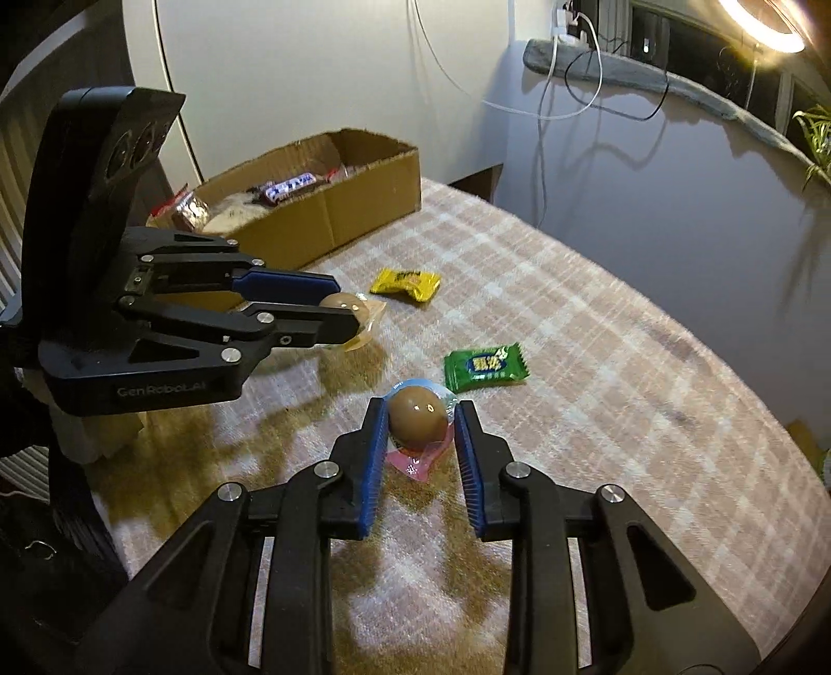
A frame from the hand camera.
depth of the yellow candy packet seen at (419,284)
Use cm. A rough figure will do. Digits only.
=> 22
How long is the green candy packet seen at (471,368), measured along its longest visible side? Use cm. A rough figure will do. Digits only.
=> 5
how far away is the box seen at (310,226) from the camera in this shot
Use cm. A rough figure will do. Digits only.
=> 23
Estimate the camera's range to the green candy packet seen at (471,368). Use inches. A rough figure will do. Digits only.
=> 7
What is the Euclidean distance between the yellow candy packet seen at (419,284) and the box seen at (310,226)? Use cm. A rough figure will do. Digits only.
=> 10
